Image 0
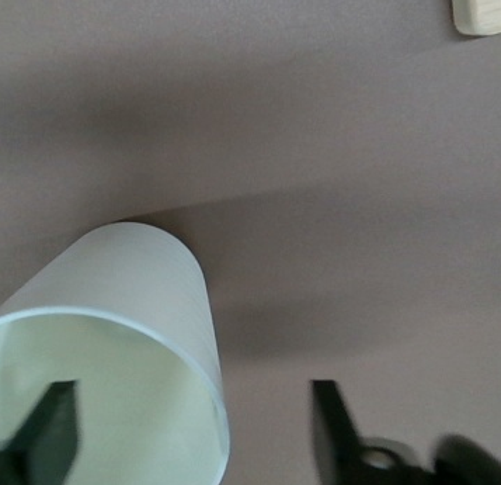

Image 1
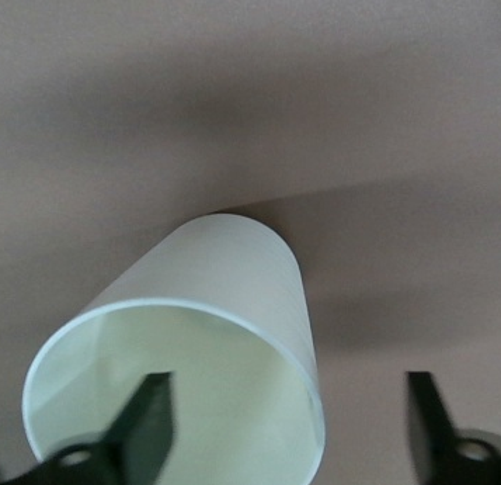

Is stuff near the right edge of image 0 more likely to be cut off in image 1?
yes
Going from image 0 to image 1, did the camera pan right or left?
left
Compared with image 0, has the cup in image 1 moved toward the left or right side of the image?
right
